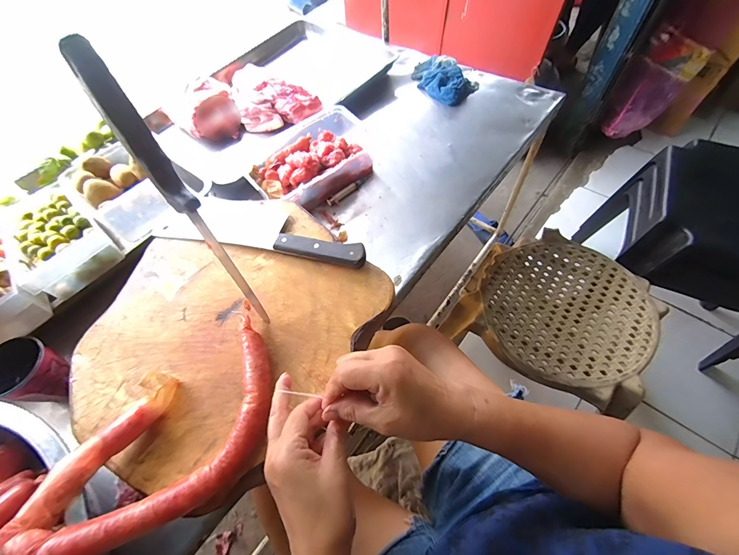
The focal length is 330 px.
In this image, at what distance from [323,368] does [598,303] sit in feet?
2.359

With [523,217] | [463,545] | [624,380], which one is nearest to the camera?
[463,545]

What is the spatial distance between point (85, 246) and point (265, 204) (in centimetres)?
30.0

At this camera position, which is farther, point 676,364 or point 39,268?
point 676,364

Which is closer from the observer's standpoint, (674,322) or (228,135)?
(228,135)

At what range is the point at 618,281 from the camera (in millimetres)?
803

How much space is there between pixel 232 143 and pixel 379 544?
0.837 meters

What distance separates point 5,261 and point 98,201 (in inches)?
6.66

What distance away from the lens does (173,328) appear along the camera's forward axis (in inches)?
17.87

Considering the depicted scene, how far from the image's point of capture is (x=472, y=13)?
1.305m

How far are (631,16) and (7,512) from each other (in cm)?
193.4

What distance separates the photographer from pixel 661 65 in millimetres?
1303

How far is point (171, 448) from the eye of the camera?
37.2 centimetres

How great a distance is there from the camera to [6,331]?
1.633ft

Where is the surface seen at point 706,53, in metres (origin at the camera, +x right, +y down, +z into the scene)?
(1.406, -0.934, 1.383)

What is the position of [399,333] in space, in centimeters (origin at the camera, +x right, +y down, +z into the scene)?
(5.5, 10.4, 61.9)

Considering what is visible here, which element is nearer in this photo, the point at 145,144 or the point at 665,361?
the point at 145,144

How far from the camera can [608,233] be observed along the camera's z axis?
1.303 meters

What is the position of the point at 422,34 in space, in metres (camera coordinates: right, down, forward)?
(0.242, -1.100, 1.502)

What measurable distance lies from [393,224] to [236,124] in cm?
48.0

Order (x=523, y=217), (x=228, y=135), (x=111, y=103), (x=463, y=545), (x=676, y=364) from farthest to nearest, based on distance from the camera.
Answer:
1. (x=523, y=217)
2. (x=676, y=364)
3. (x=228, y=135)
4. (x=463, y=545)
5. (x=111, y=103)

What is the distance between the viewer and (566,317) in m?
0.791

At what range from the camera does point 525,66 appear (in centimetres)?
128.9
